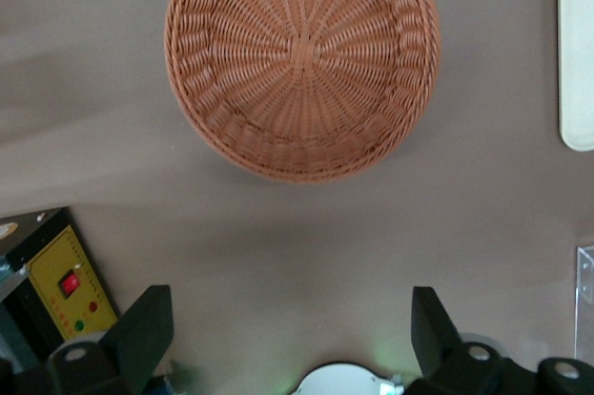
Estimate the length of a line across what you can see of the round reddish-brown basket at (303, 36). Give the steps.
Actual span ≈ 28.5 cm
Edges: (165, 43), (438, 43)
Span in the image = 438 - 165 = 273 px
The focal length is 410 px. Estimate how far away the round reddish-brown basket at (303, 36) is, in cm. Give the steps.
Distance from the camera = focal length * actual span / span in the image = 410 * 28.5 / 273 = 42.8 cm
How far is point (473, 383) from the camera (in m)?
0.09
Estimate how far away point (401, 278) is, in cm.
61.0
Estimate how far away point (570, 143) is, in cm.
52.4
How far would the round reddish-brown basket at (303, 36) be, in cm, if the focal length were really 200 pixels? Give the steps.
Distance from the camera = focal length * actual span / span in the image = 200 * 28.5 / 273 = 20.9 cm
